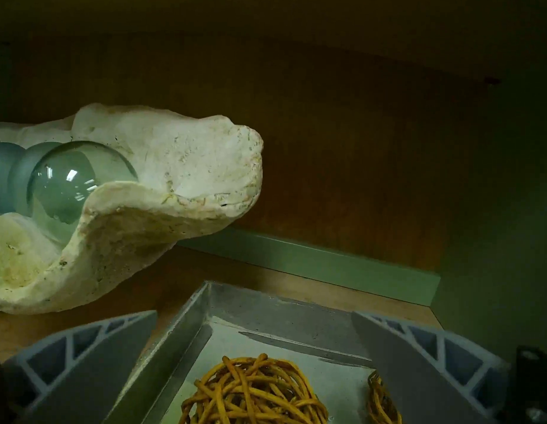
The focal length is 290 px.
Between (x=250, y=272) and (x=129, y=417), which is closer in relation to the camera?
(x=129, y=417)

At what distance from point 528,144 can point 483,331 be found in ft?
0.68

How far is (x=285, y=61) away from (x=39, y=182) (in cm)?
34.8

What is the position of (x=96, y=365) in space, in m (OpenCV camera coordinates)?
(-0.047, 0.040, 0.067)

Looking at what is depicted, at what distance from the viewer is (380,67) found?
394 millimetres

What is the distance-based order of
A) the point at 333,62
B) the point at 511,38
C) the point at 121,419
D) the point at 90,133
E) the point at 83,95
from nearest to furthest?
the point at 121,419 < the point at 511,38 < the point at 90,133 < the point at 333,62 < the point at 83,95

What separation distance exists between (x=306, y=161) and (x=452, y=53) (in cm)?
22.8

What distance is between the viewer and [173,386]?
0.667ft

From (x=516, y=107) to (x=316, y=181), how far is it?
27.1 cm

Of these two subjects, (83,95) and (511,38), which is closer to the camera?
(511,38)

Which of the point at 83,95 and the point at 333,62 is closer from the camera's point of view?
the point at 333,62

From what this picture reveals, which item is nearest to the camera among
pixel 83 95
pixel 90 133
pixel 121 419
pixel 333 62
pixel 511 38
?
pixel 121 419

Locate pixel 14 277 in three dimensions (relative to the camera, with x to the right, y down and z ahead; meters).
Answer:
(-0.180, 0.043, 0.167)

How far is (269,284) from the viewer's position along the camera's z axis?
0.42 m

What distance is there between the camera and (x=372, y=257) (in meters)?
0.45

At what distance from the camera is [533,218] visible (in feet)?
0.82

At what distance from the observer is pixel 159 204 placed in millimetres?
174

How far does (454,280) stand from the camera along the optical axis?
1.243 feet

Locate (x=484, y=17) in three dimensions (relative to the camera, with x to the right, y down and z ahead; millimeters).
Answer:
(170, -158, 201)

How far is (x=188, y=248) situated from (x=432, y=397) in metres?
0.45

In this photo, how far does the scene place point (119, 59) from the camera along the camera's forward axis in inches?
17.77

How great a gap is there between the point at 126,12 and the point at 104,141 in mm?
172

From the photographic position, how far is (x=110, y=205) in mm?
161
